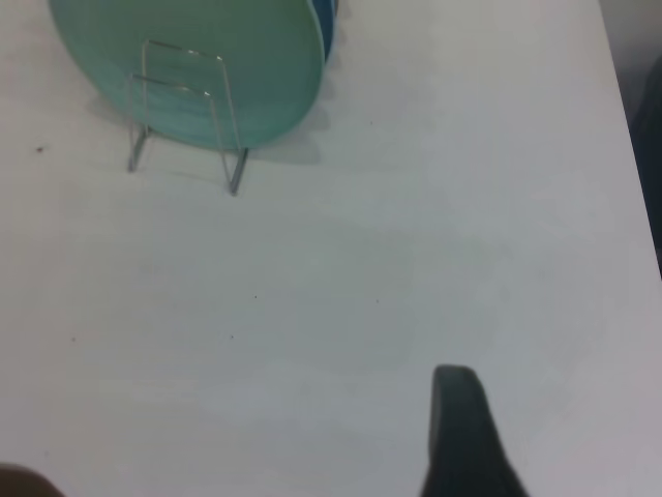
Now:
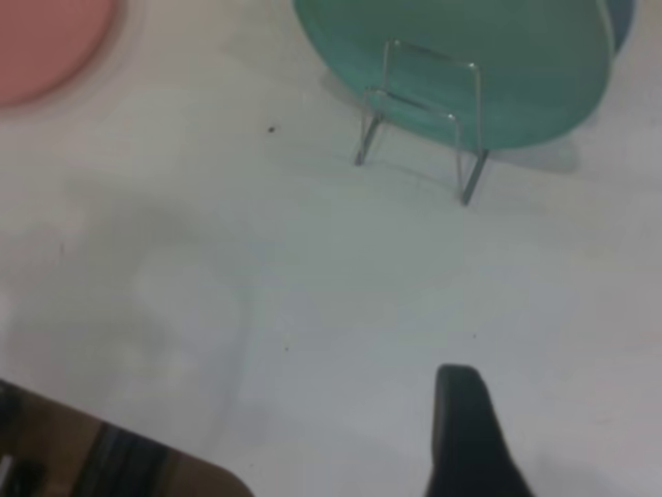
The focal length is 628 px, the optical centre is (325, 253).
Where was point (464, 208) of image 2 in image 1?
[233, 197]
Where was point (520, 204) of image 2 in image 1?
[280, 189]
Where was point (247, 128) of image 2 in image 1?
[14, 150]
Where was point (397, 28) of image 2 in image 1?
[152, 44]
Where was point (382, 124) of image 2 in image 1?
[150, 137]
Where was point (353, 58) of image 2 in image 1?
[115, 76]
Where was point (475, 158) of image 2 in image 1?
[237, 157]
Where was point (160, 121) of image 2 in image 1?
out of view
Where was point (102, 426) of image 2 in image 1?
out of view
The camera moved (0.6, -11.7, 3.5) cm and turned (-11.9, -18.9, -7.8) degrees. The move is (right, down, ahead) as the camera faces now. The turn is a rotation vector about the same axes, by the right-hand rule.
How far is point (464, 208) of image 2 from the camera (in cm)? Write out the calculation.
Same point in image 1: (233, 197)
Lens distortion: small
Corrected for the turn = (233, 197) rotated by (11.9, 18.9, 7.8) degrees = (461, 61)
Parallax in y = 61 - 208 = -147 px
Pixels from centre = 61 - 253 = -192 px
Depth = (focal length · move down - pixels from centre · move ahead) / parallax = (628 · (-11.7) - (-192) · 3.5) / (-147) = (-7347.6 - (-672)) / (-147) = -6675.6 / (-147) = 45.4 cm
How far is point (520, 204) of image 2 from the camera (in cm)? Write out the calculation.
Same point in image 1: (280, 189)
Lens distortion: small
Corrected for the turn = (280, 189) rotated by (11.9, 18.9, 7.8) degrees = (513, 56)
Parallax in y = 56 - 204 = -148 px
Pixels from centre = 56 - 253 = -197 px
Depth = (focal length · move down - pixels from centre · move ahead) / parallax = (628 · (-11.7) - (-197) · 3.5) / (-148) = (-7347.6 - (-689.5)) / (-148) = -6658.1 / (-148) = 45.0 cm
